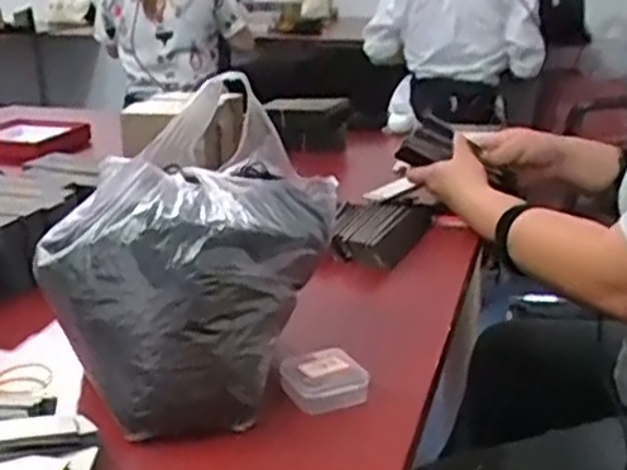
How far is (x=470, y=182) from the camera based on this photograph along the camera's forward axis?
43.49 inches

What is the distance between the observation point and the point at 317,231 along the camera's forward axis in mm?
669

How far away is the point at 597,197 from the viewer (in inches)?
52.12

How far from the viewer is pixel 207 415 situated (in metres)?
0.566

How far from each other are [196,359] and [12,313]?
317 mm

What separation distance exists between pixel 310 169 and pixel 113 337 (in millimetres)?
1142

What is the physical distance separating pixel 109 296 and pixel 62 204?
1.232 ft

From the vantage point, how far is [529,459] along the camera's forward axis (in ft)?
3.103

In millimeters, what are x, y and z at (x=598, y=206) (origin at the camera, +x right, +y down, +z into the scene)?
(463, -46, 1344)

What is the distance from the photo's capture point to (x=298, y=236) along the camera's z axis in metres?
0.641

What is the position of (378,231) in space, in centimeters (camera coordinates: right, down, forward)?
(7.6, -0.4, 95.1)

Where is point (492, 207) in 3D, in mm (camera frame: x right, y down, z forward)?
(232, -35, 1065)

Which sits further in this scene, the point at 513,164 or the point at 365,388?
the point at 513,164

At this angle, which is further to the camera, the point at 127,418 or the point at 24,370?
the point at 24,370

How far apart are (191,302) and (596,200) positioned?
957 millimetres

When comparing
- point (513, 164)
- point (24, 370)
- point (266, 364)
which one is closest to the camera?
point (266, 364)

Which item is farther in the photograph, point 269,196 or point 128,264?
point 269,196

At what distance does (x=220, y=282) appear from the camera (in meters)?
0.557

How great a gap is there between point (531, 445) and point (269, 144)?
1.568 ft

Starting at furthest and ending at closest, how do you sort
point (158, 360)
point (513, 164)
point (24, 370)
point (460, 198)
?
1. point (513, 164)
2. point (460, 198)
3. point (24, 370)
4. point (158, 360)

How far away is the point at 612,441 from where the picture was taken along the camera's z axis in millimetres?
958

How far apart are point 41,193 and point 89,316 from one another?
43.5 centimetres

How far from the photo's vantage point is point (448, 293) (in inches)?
31.60
